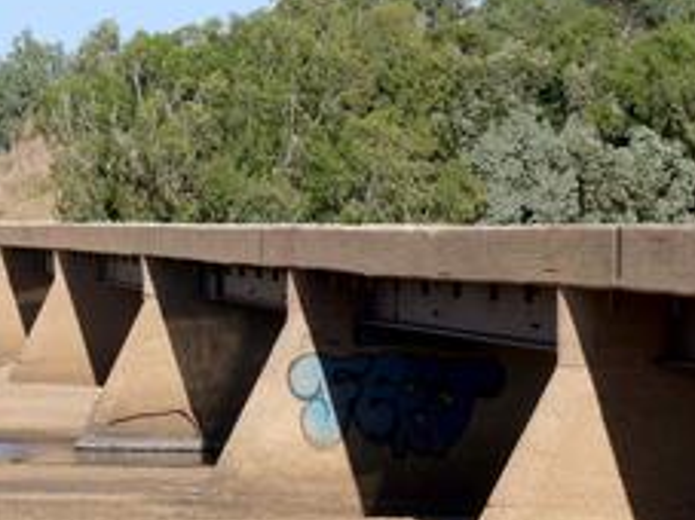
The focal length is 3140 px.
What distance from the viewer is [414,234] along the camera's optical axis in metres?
35.5

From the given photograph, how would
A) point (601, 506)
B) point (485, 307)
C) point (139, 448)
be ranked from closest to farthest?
point (601, 506) → point (485, 307) → point (139, 448)

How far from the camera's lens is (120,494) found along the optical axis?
40.4m

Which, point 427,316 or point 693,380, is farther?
point 427,316

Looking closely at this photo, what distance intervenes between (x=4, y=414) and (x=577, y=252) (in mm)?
29723

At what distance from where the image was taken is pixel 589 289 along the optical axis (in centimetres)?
2918

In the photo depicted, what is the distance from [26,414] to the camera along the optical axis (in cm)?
5780

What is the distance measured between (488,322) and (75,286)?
110ft

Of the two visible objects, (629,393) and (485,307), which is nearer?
(629,393)

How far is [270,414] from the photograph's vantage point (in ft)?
131

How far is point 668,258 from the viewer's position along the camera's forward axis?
87.4 ft

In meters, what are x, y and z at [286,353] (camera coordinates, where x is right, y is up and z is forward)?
(-0.80, -1.22, 41.08)

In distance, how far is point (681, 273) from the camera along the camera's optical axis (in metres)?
26.3

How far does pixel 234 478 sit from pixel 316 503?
3.95 feet

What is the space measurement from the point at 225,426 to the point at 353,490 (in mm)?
12122

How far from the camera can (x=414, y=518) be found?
37.5m

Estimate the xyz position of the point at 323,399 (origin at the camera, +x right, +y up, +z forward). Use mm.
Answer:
(-312, -1773, 40095)

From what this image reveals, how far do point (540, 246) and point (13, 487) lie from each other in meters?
12.5

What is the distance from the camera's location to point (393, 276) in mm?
37862

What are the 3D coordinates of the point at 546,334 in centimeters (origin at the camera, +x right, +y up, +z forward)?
(218, -82, 3444)

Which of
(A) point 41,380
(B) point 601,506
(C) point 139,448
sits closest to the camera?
(B) point 601,506

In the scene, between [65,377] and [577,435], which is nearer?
[577,435]

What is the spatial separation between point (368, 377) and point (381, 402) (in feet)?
2.29
